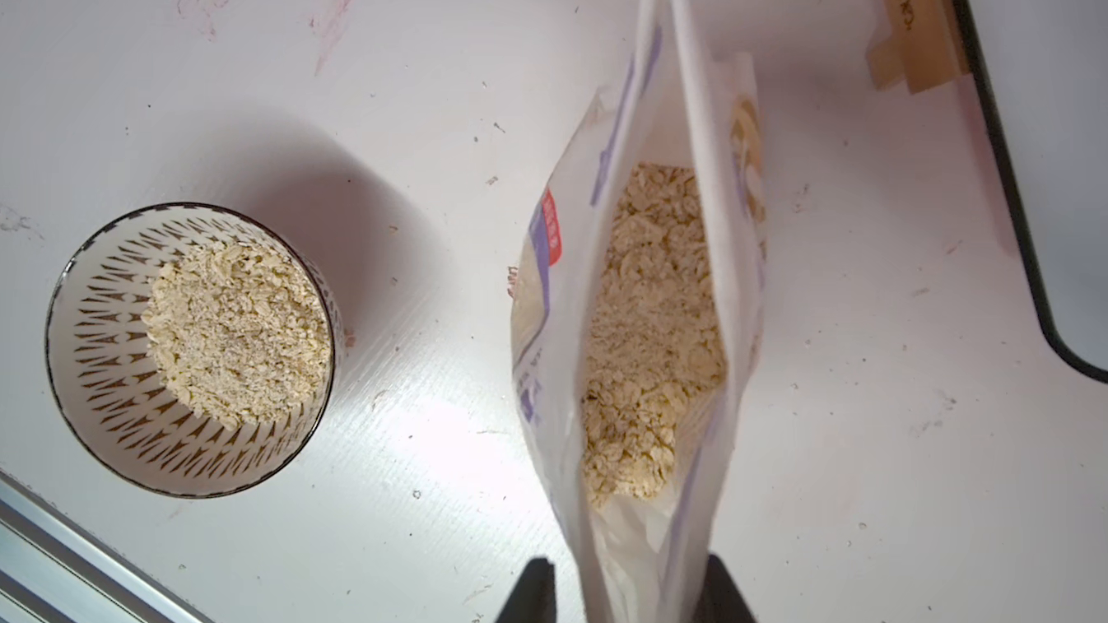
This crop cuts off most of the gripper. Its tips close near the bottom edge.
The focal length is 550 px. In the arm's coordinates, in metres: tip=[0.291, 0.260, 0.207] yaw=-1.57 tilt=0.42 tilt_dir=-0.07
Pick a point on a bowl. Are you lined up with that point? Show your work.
Bowl: pixel (161, 445)
Where the gripper would land: (619, 590)
Offset right in the image ≈ -0.197 m
Offset up in the image ≈ -0.029 m (measured parallel to the ground, though from here the point appears above the landing spot)
Image right, in the arm's axes = (cos(yaw), sin(yaw)) = (cos(-1.57), sin(-1.57)) = (0.001, -1.000)
Image up, in the arm's axes = (-sin(yaw), cos(yaw)) = (1.000, 0.001)
Move = offset right × image right + offset up × image up = -0.197 × (0.001, -1.000) + (-0.029) × (1.000, 0.001) = (-0.029, 0.197) m
Target = tip + move = (0.291, 0.260) + (-0.029, 0.197) = (0.262, 0.457) m
Distance to move = √((-0.029)² + 0.197²) = 0.199 m
Lined up (within 0.02 m)? 0.199 ≥ 0.02, so no
